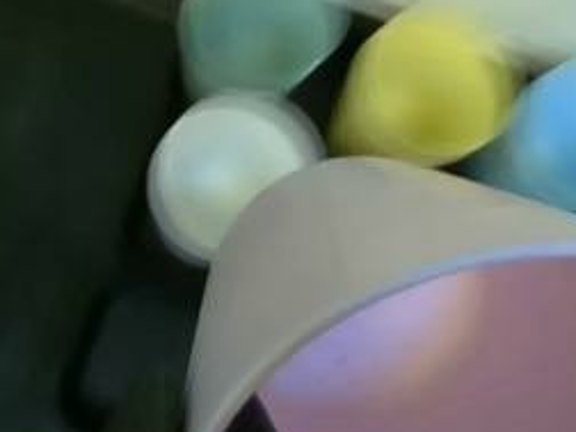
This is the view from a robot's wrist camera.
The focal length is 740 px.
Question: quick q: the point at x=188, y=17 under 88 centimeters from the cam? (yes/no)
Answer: Yes

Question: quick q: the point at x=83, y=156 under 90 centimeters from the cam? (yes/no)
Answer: Yes

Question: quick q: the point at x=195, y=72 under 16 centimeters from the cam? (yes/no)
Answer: No

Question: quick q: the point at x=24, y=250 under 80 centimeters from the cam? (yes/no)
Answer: Yes

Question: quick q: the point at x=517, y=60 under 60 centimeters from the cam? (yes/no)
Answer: Yes

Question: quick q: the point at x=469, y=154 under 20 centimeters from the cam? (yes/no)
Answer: No

